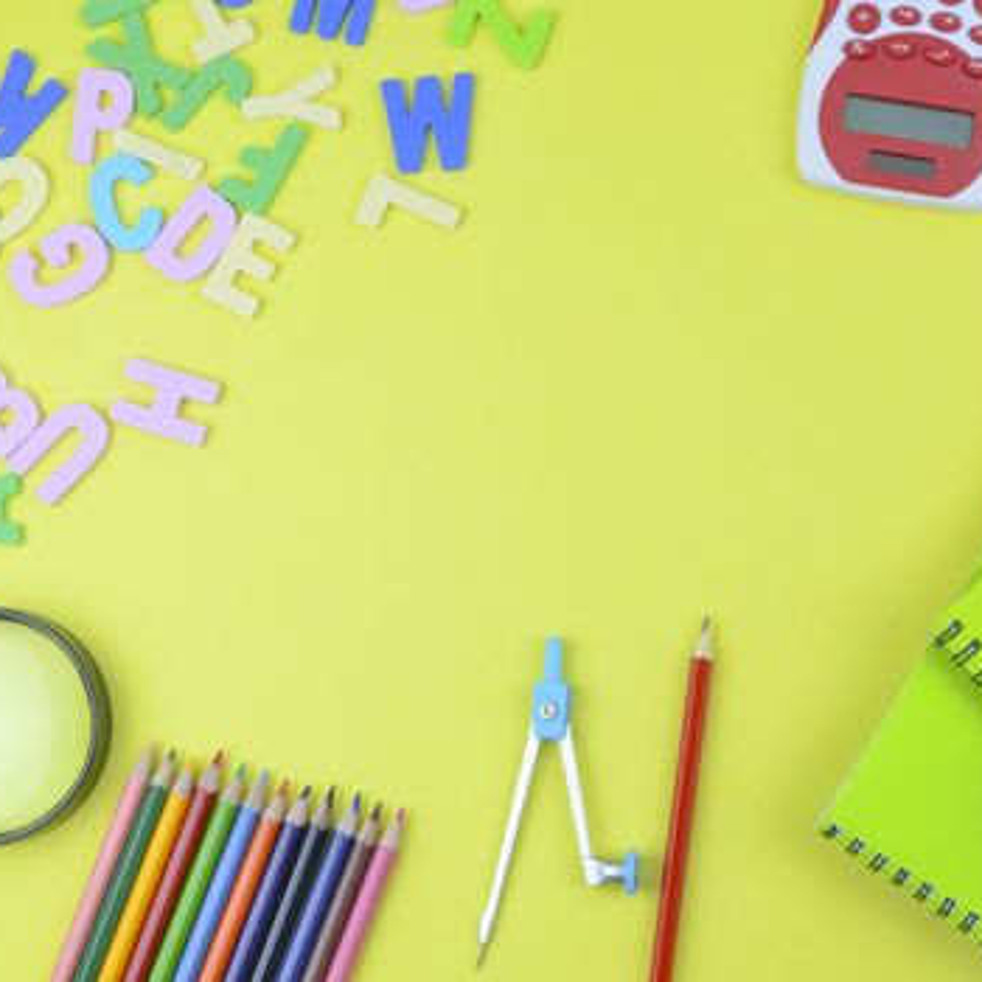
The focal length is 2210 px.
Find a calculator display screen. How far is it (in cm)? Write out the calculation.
Pixel: (907, 122)
Endpoints: (845, 110), (972, 130)
Size in the image = sqrt((972 - 845)^2 + (130 - 110)^2) = 129 px
Actual size: about 4.1 cm
Depth = focal length * actual size / size in the image = 2210 * 4.1 / 129 = 70.2 cm
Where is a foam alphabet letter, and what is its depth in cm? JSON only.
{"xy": [15, 108], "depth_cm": 76.5}
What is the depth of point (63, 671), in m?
0.716
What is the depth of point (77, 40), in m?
0.769
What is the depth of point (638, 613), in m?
0.701
